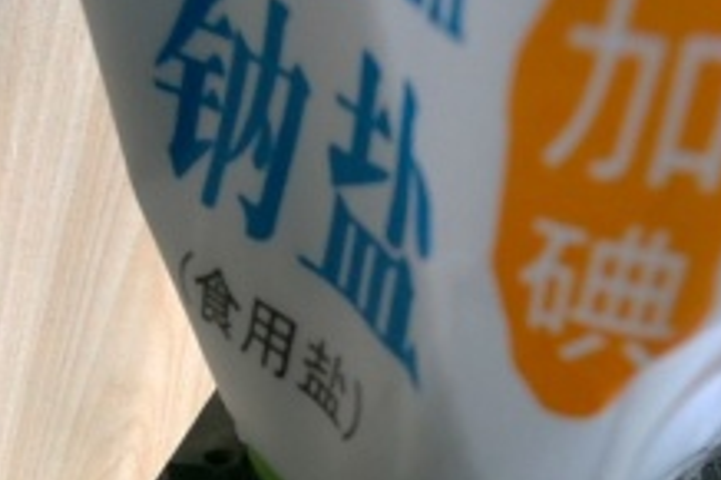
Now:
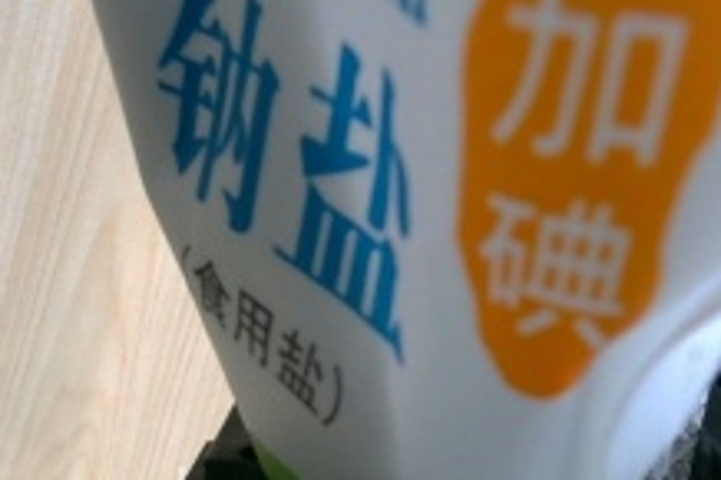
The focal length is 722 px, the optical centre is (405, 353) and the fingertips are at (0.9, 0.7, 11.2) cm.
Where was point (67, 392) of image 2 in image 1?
[116, 386]
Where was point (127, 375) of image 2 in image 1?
[175, 370]
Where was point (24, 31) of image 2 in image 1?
[65, 21]
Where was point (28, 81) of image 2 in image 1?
[70, 71]
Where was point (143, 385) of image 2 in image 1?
[192, 380]
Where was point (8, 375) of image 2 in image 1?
[56, 368]
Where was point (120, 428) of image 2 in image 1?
[170, 423]
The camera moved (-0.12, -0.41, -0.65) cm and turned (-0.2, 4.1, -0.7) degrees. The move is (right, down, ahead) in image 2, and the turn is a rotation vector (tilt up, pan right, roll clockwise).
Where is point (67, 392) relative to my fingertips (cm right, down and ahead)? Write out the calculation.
Match in image 1: (116, 386)
Lens distortion: small
With the camera's turn undone = (116, 386) rotated by (0.2, -4.1, 0.7) degrees = (54, 381)
Parallax in x = 54 - 67 = -13 px
Pixels from centre = 54 - 405 = -351 px
Depth = (focal length * move right - pixels from centre * move ahead) / parallax = (722 * (-0.12) - (-351) * (-0.65)) / (-13) = (-86.64 - 228.15) / (-13) = -314.79 / (-13) = 24.2 cm
Right of the camera = (x - centre x) * depth / focal length = (67 - 405) * 24.2 / 722 = -11.3 cm
Down from the camera = (y - centre y) * depth / focal length = (392 - 353) * 24.2 / 722 = 1.3 cm
Offset = (right, down, depth) - fingertips = (-11.3, 1.3, 24.2) - (0.9, 0.7, 11.2) = (-12.2, 0.6, 13.0) cm
Between the fingers? no
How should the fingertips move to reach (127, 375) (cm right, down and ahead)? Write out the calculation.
Match in image 1: (175, 370)
Lens distortion: small
With the camera's turn undone = (175, 370) rotated by (0.2, -4.1, 0.7) degrees = (116, 365)
Parallax in x = 116 - 127 = -11 px
Pixels from centre = 116 - 405 = -289 px
Depth = (focal length * move right - pixels from centre * move ahead) / parallax = (722 * (-0.12) - (-289) * (-0.65)) / (-11) = (-86.64 - 187.85) / (-11) = -274.49 / (-11) = 25.0 cm
Right of the camera = (x - centre x) * depth / focal length = (127 - 405) * 25.0 / 722 = -9.6 cm
Down from the camera = (y - centre y) * depth / focal length = (375 - 353) * 25.0 / 722 = 0.8 cm
Offset = (right, down, depth) - fingertips = (-9.6, 0.8, 25.0) - (0.9, 0.7, 11.2) = (-10.5, 0.1, 13.8) cm
Between the fingers? no
